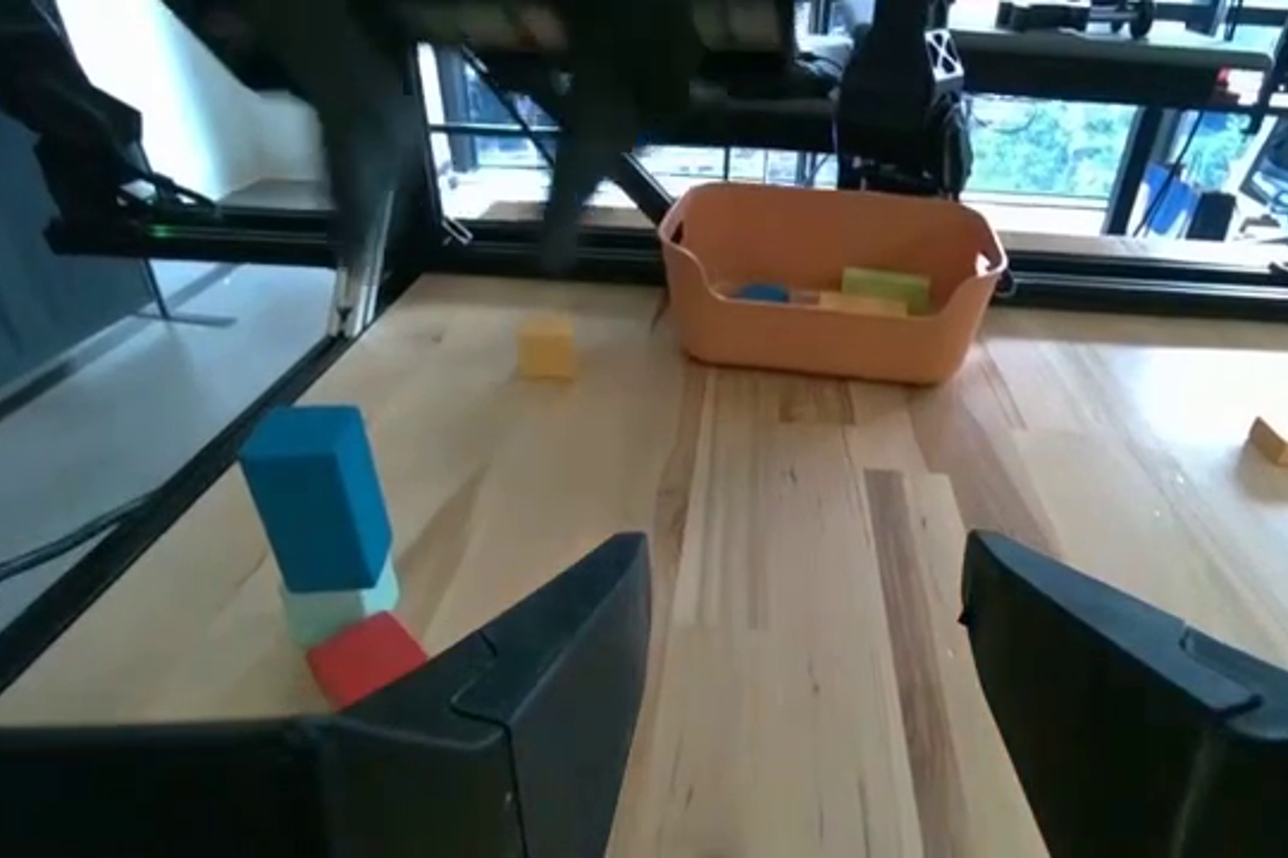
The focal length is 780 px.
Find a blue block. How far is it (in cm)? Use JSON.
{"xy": [306, 454], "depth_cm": 24.3}
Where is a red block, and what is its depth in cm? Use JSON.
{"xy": [370, 654], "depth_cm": 27.2}
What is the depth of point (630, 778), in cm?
25.4
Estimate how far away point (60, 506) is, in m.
1.617
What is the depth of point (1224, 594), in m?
0.340
